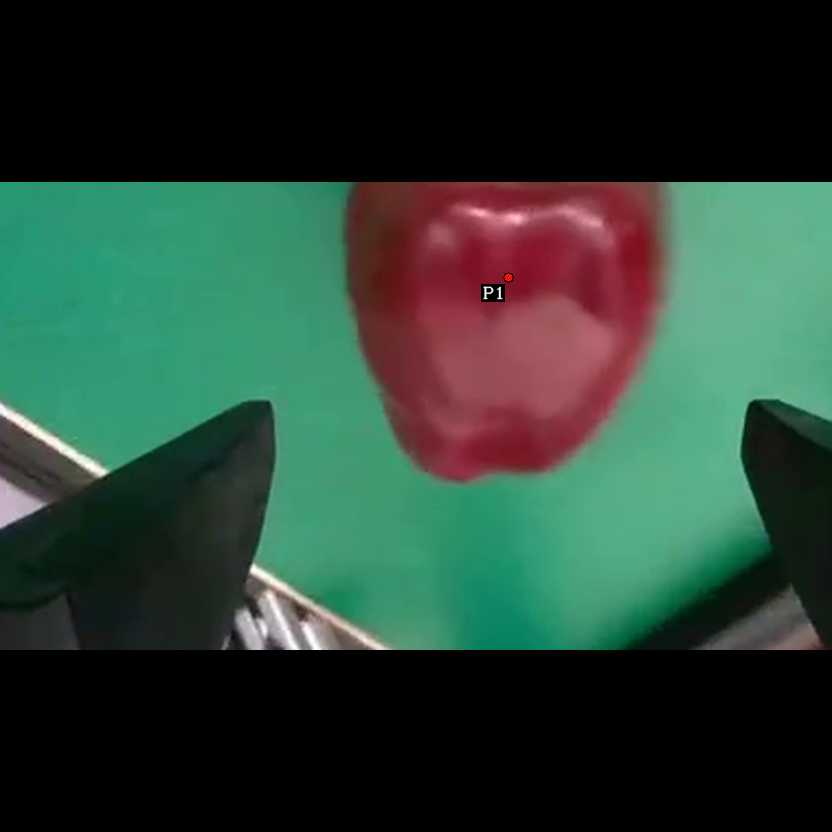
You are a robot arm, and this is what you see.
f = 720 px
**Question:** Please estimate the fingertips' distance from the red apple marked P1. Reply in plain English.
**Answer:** Straight-line range from the fingertips to the red apple marked P1: 36 mm.

